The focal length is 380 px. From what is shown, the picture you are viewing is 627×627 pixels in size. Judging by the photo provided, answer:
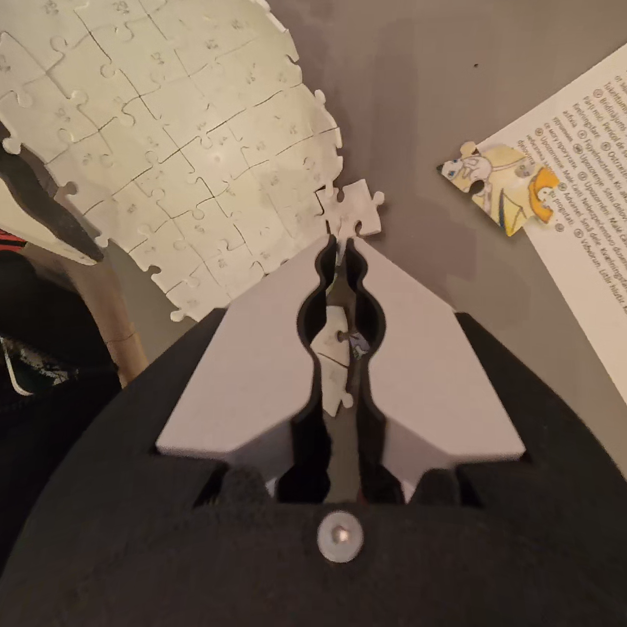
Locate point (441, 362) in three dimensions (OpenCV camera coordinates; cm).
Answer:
(2.7, 1.0, 8.0)

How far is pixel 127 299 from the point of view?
291 millimetres

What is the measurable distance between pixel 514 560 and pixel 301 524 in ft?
0.090

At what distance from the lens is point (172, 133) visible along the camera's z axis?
0.481ft

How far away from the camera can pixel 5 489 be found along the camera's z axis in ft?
0.759

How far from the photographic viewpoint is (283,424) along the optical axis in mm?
71

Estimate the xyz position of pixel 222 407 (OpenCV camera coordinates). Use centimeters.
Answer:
(-1.7, 1.7, 7.4)

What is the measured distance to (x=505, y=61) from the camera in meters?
0.126

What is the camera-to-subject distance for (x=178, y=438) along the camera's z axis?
0.070 m

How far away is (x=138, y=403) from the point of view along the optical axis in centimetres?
7.6

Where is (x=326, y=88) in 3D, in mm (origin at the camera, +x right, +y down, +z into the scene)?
(7, -112, 177)

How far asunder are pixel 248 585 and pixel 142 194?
0.152 metres

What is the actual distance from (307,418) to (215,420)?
0.65 inches

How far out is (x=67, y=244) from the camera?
0.152 m

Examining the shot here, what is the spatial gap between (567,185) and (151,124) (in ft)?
0.498

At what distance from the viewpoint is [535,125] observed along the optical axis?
12.0 cm
